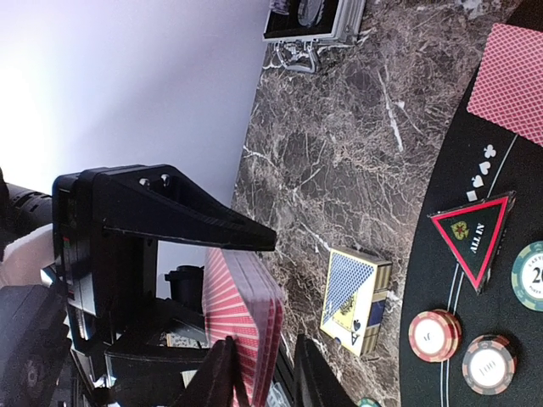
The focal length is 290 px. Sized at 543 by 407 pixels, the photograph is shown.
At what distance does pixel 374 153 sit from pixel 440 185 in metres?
0.08

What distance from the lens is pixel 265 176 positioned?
0.47m

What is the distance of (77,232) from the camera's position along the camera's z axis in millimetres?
108

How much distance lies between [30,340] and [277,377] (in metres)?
0.43

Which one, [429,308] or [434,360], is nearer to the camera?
[434,360]

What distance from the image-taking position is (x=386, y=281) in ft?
0.75

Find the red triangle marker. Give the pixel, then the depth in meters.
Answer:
[473, 234], 0.151 meters

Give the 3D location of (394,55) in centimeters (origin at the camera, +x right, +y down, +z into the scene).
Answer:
(12.1, -13.6, 22.4)

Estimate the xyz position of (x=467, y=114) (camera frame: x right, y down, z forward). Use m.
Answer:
(0.144, -0.063, 0.164)

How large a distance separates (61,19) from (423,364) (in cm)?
70.0

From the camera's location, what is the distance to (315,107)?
0.35 m

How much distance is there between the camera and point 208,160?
24.35 inches

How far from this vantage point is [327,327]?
27.6 centimetres

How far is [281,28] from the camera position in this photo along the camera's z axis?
384 mm

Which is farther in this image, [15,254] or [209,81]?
[209,81]

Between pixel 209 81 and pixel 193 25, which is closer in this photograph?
pixel 193 25

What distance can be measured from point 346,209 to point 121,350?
0.24 meters

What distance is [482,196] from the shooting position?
6.12 inches
